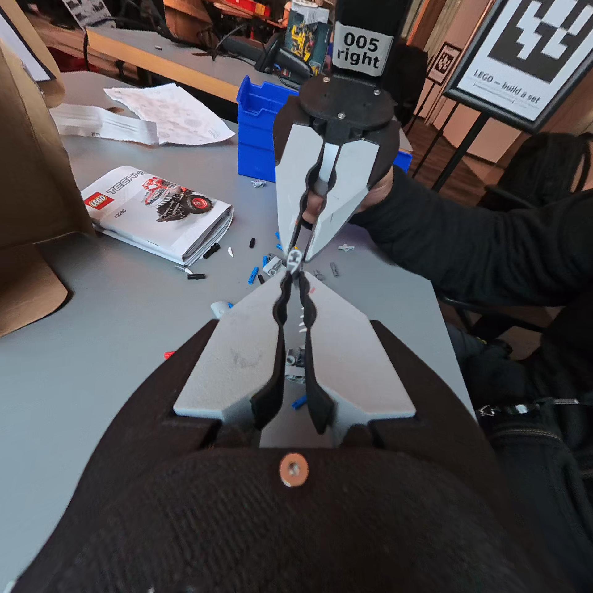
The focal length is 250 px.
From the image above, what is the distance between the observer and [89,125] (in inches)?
14.13

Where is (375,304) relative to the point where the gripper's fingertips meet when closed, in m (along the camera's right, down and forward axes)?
(0.093, 0.025, 0.139)

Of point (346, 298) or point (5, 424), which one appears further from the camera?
point (346, 298)

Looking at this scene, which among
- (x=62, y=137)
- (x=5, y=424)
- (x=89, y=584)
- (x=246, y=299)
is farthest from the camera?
(x=62, y=137)

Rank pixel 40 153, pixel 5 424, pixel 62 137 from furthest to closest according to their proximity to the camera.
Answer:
pixel 62 137 → pixel 40 153 → pixel 5 424

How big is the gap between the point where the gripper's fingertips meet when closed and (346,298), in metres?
0.147

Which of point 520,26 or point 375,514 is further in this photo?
point 520,26

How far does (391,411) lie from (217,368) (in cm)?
5.1

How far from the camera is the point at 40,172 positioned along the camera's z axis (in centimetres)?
19.5

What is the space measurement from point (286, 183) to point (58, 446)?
203mm

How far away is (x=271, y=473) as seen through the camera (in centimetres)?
4.9

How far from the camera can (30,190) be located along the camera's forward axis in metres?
0.197

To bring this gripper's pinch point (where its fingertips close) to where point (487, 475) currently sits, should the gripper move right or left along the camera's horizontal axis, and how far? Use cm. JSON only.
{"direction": "right", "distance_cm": 4.1}

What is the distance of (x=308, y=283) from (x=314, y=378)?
0.179ft

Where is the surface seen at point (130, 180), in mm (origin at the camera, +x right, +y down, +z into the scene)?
(-182, -128, 273)

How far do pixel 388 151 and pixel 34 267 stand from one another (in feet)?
0.946

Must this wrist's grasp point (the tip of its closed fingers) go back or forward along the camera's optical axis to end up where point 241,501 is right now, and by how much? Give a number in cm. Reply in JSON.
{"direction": "back", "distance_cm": 10.7}

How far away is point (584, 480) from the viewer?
221 millimetres

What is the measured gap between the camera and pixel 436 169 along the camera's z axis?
11.595 feet

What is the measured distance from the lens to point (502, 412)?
272 mm

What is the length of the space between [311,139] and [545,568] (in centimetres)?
20.8

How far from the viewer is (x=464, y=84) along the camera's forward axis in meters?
0.601

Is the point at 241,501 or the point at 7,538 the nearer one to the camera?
the point at 241,501

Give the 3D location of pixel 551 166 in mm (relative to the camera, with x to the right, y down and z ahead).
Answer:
(846, -432, 826)

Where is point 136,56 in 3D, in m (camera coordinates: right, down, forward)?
(-0.344, -0.514, 0.533)

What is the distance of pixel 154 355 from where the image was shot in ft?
0.610

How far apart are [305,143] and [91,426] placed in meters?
0.226
